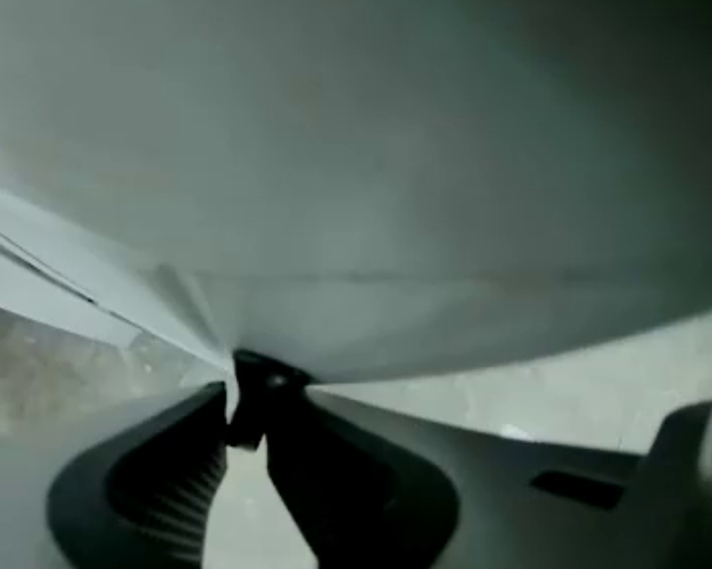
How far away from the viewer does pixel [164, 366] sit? About 0.553 m
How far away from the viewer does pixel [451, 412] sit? About 0.677 m
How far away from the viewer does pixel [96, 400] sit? About 0.494 m
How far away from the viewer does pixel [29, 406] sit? About 0.434 m
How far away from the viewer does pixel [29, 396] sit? About 0.441 m
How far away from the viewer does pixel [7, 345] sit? About 0.446 m
